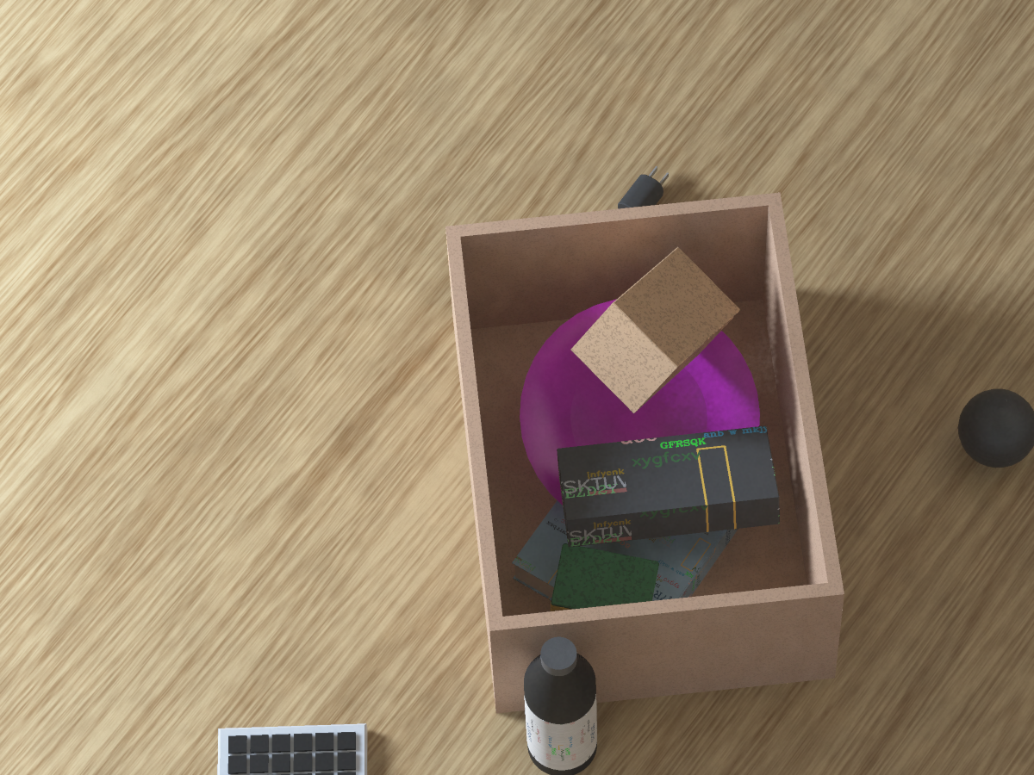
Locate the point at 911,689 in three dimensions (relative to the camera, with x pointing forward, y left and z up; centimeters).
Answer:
(336.3, -34.6, -26.5)

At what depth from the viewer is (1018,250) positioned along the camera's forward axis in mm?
3576

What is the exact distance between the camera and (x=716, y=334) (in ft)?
11.139

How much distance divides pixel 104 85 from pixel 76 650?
1.967 ft

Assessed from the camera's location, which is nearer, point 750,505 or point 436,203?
point 750,505

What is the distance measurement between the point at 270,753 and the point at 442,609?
0.679 ft

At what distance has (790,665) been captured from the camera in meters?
3.337

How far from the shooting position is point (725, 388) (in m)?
3.434

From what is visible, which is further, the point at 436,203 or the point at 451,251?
the point at 436,203

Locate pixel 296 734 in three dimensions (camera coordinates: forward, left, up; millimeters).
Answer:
(3339, 192, -303)

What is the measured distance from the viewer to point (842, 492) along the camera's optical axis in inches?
136.17

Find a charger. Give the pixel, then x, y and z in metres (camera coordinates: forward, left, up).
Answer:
[644, 191], at (3.586, -0.119, 0.184)

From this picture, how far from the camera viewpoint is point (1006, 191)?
11.835 ft

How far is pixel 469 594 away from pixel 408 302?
308 mm

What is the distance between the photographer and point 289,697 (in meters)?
3.375

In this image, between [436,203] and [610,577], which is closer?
[610,577]

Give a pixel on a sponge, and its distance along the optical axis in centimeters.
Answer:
[601,579], 333.6 centimeters

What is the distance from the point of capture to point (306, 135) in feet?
12.002

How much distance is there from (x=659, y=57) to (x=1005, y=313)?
0.427m
